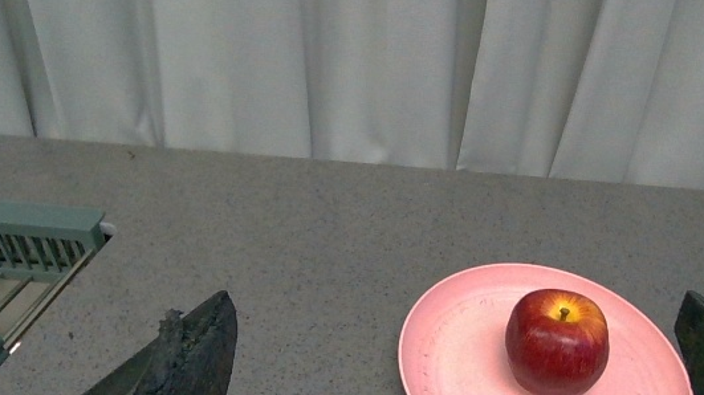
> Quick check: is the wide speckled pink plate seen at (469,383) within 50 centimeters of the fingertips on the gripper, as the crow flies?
yes
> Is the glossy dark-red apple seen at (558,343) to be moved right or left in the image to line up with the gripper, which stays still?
left
